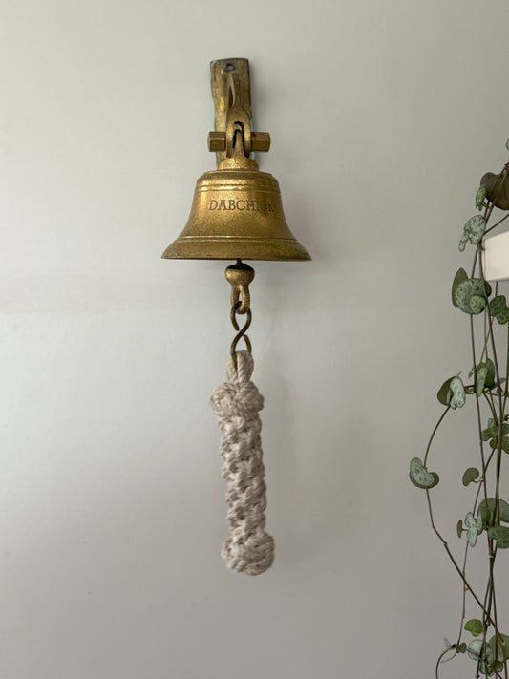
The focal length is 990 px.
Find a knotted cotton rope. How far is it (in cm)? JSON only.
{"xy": [243, 468], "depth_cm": 75.2}
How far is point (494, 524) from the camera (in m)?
0.717
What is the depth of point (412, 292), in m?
0.819
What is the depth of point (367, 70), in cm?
80.0
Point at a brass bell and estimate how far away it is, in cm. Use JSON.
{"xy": [235, 185], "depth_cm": 72.6}
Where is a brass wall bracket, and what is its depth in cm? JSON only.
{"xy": [234, 116], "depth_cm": 74.9}
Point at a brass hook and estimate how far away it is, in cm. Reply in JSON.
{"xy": [240, 331], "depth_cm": 77.6}
